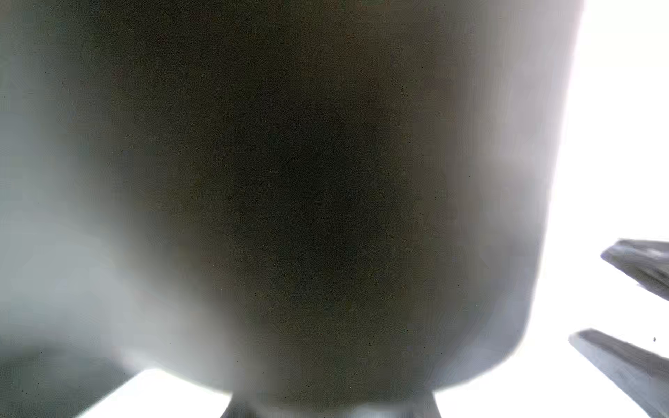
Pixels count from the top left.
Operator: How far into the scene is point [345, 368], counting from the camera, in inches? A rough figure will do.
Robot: 4
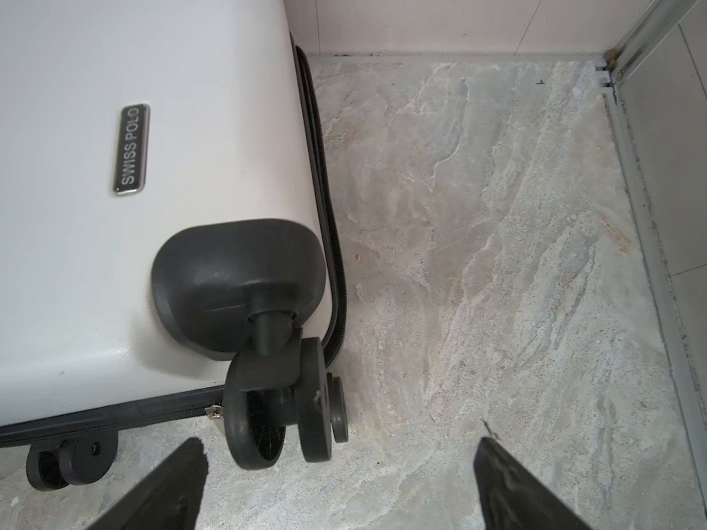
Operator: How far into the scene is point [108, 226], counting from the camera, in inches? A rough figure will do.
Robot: 6
